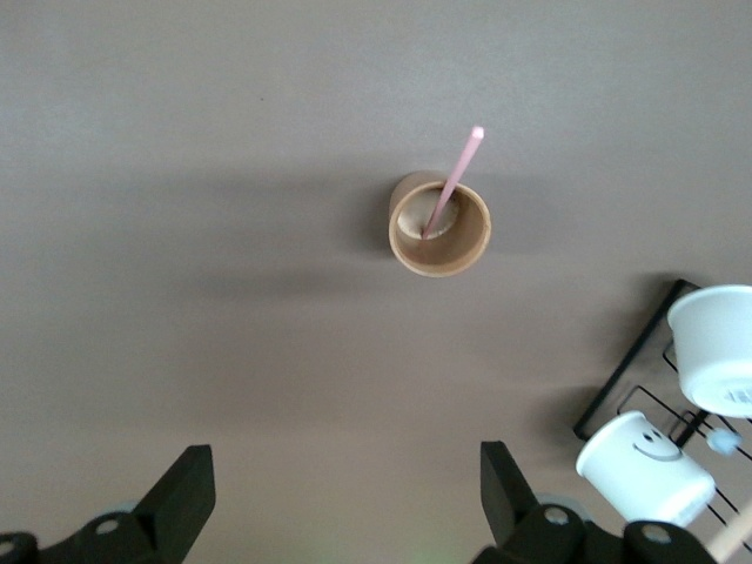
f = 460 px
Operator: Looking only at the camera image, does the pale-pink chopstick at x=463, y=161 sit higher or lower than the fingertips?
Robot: Higher.
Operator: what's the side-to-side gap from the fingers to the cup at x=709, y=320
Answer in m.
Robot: 0.308m right.
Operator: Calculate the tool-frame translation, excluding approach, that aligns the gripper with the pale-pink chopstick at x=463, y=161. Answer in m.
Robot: 0.071m right, 0.126m up.
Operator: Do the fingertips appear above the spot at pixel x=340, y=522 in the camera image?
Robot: Yes.
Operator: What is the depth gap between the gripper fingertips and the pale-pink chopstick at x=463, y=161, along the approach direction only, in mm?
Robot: Around 164mm.
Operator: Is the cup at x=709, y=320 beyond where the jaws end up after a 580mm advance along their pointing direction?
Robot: No.
